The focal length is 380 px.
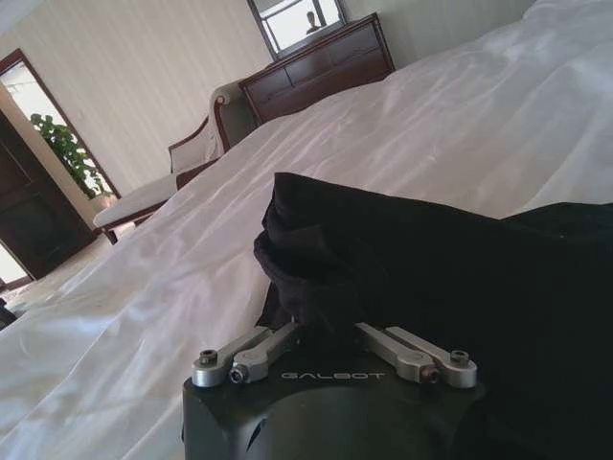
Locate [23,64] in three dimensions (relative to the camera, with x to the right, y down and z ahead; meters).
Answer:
(-2.813, -1.696, 3.754)

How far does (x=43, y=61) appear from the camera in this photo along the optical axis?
370.1 cm

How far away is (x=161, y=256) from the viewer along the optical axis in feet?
1.995

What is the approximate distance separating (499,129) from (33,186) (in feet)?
16.409

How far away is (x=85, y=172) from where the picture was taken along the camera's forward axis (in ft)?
17.483

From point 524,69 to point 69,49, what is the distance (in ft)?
13.895

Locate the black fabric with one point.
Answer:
(383, 258)

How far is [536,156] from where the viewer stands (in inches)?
14.96

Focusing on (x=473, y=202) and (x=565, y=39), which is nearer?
(x=473, y=202)

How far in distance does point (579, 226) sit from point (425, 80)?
0.779 metres

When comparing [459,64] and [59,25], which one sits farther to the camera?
[59,25]

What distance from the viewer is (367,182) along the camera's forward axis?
495 millimetres

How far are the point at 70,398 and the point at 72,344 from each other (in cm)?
12.6

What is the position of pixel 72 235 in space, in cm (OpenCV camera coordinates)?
(-273.8, 3.0, 443.4)

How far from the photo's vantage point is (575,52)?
579 millimetres

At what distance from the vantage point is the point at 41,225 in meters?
4.188

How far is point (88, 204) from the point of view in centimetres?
498.4
